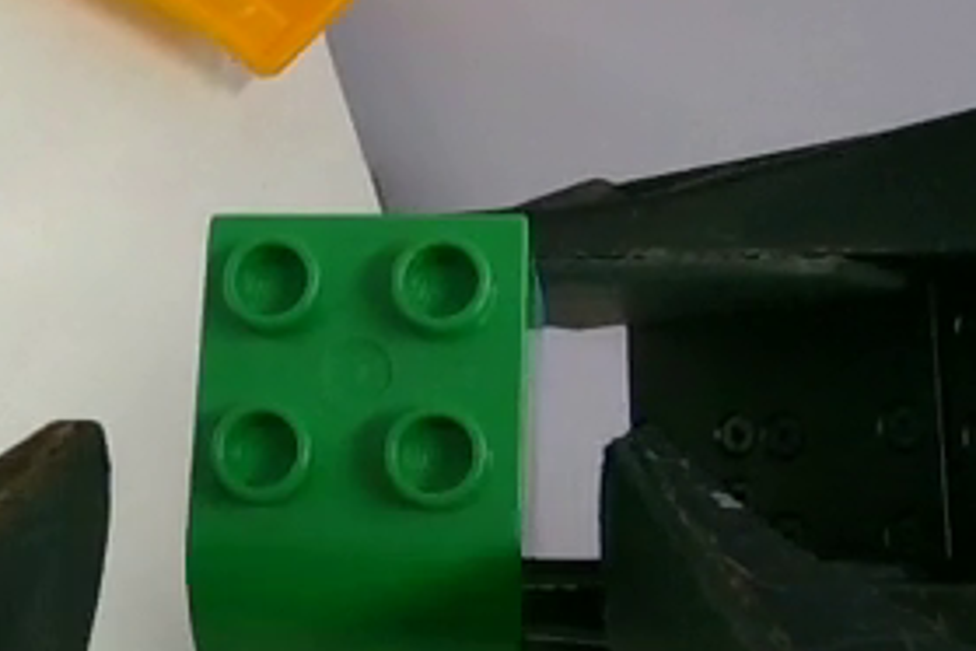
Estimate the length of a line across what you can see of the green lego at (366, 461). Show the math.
Physical span ≈ 3.2 cm
Opposite edges: (196, 457), (522, 465)
Span in the image = √((522 - 196)² + (465 - 457)²) = 326 px
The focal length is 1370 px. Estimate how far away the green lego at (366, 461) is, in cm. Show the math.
Distance = focal length · physical span / span in the image = 1370 · 3.2 / 326 = 13.4 cm
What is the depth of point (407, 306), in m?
0.135
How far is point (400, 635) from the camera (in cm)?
13.0
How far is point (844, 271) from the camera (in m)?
0.159
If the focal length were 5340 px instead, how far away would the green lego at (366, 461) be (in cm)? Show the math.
Distance = focal length · physical span / span in the image = 5340 · 3.2 / 326 = 52.4 cm
